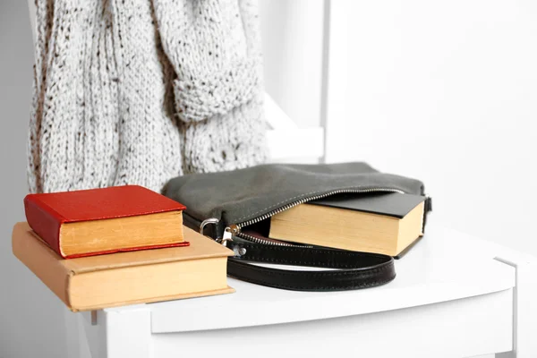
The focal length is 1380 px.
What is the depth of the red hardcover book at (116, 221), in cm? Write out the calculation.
Edge pixels: (28, 224), (185, 209)
Physical size ≈ 13.7 cm
Size in the image = sqrt((185 - 28)^2 + (224 - 209)^2) = 158 px
Depth = focal length * physical size / size in the image = 1380 * 13.7 / 158 = 119.7 cm
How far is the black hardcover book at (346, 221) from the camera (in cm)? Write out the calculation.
Edge pixels: (272, 216), (423, 235)
Physical size ≈ 14.6 cm
Size in the image = sqrt((423 - 272)^2 + (235 - 216)^2) = 152 px
Depth = focal length * physical size / size in the image = 1380 * 14.6 / 152 = 132.6 cm
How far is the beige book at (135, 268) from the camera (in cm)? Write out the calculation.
Edge pixels: (12, 247), (232, 254)
Physical size ≈ 18.8 cm
Size in the image = sqrt((232 - 12)^2 + (254 - 247)^2) = 220 px
Depth = focal length * physical size / size in the image = 1380 * 18.8 / 220 = 117.9 cm
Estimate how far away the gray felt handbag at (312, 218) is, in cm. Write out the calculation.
Edge pixels: (162, 193), (424, 188)
Physical size ≈ 25.2 cm
Size in the image = sqrt((424 - 162)^2 + (193 - 188)^2) = 262 px
Depth = focal length * physical size / size in the image = 1380 * 25.2 / 262 = 132.7 cm
